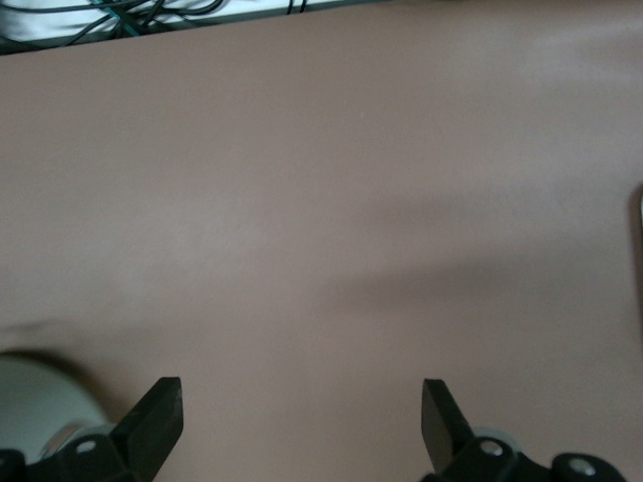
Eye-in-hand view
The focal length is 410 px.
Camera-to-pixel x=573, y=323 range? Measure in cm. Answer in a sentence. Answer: It's 44.1 cm away.
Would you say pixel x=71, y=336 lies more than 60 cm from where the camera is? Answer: nope
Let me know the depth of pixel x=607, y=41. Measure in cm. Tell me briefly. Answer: Looks like 43.0 cm.
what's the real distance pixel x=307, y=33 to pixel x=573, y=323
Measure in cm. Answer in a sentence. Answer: The distance is about 42.7 cm.
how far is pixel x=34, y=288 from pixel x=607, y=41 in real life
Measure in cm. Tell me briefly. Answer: Approximately 67.5 cm.
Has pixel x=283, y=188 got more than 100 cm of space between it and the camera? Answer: nope
